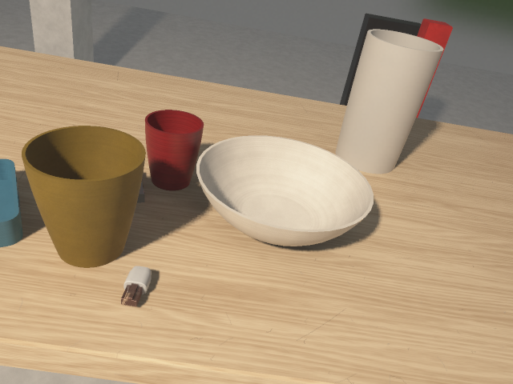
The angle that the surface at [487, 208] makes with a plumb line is 90°.
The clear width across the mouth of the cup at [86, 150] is 0.081 metres.
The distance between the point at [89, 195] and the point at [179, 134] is 0.141 metres.
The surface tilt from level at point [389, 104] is 89°.
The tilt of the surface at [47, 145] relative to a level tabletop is 85°.
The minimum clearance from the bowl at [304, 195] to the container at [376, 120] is 0.086 metres.
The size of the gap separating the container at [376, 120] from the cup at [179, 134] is 0.207 metres.
